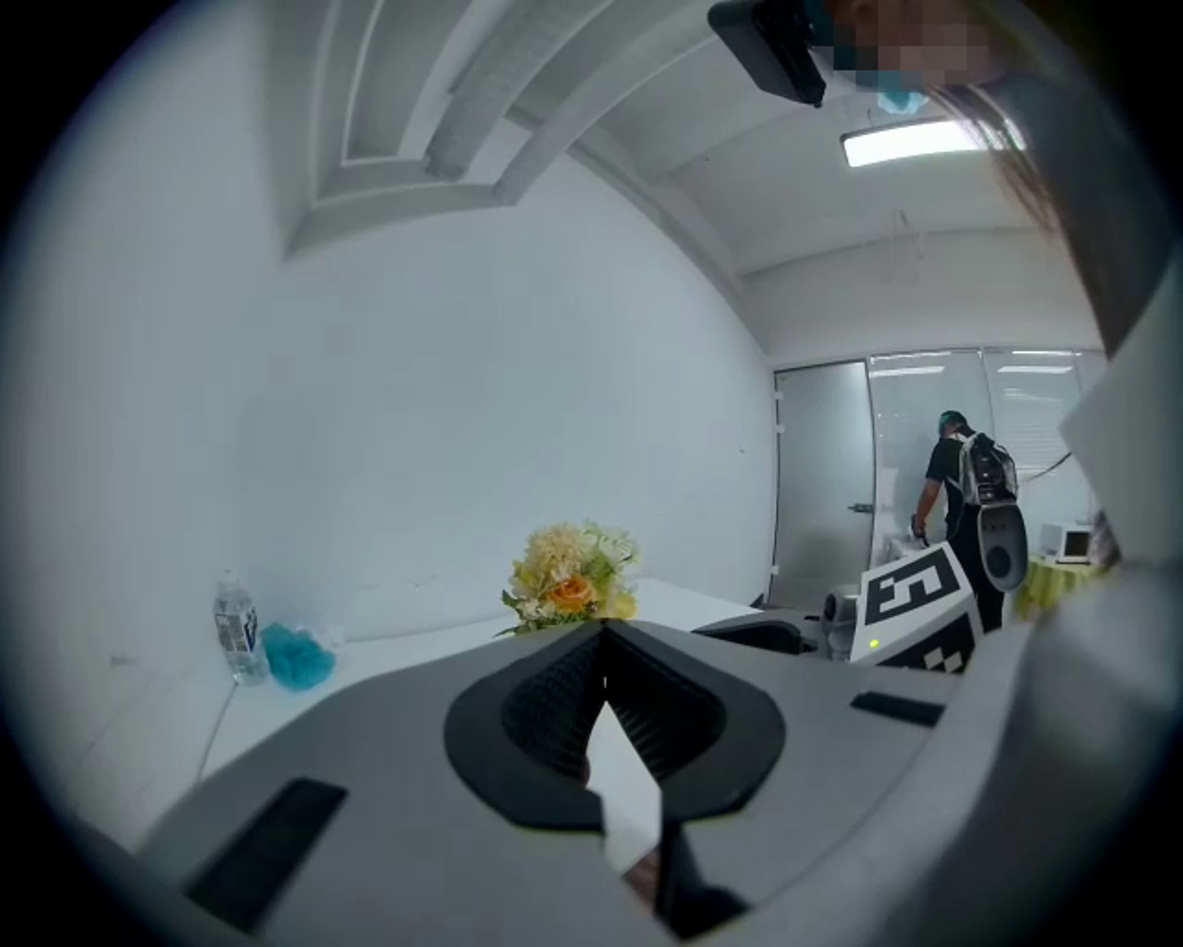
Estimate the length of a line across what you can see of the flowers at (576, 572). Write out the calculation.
Physical span: about 13.0 cm
Edge pixels: (509, 580), (639, 565)
Apparent span = sqrt((639 - 509)^2 + (580 - 565)^2) = 131 px
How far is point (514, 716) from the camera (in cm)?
5.4
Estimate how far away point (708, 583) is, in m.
1.310
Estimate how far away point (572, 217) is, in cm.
77.6
